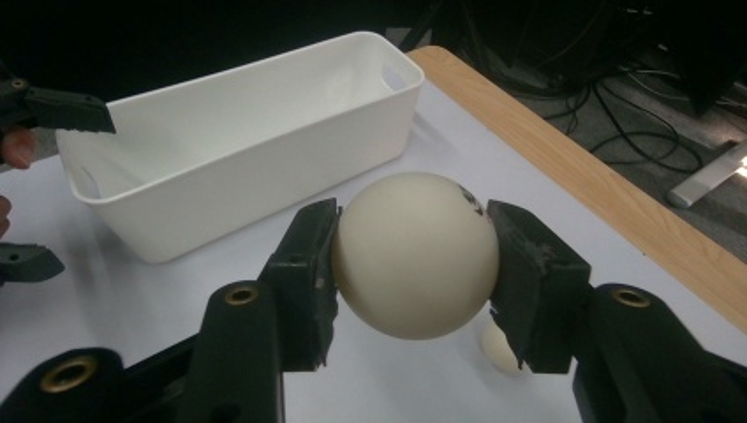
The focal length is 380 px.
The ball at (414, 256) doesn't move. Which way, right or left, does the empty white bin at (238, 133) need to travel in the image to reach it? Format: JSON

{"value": "right"}

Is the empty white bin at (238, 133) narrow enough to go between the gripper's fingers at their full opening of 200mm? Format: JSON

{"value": true}

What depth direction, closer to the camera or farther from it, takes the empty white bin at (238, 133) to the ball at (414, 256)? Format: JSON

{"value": "closer"}

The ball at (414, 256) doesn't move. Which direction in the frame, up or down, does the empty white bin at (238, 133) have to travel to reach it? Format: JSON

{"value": "down"}

